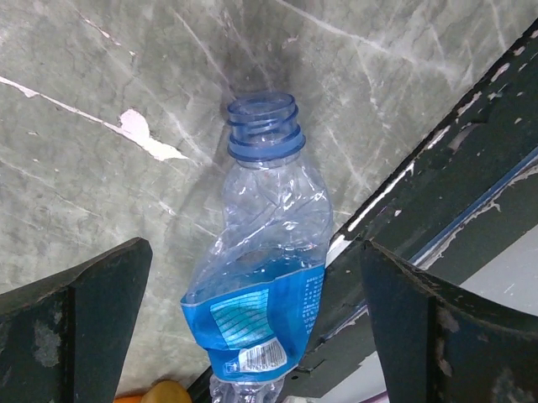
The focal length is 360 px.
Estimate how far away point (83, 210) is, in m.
0.18
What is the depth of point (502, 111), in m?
0.18
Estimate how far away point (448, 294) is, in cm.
8.9
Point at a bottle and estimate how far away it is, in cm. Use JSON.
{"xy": [250, 300], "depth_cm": 20.1}
